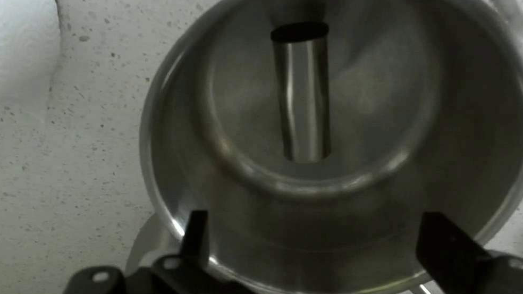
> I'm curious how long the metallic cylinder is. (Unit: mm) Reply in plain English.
The real-world length of the metallic cylinder comes to approximately 85 millimetres.
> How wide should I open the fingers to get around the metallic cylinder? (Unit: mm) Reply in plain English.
In reality, the metallic cylinder is 29 millimetres wide.
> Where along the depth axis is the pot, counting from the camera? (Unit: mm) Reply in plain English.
Relative to the camera, the pot sits at a depth of 202 millimetres.
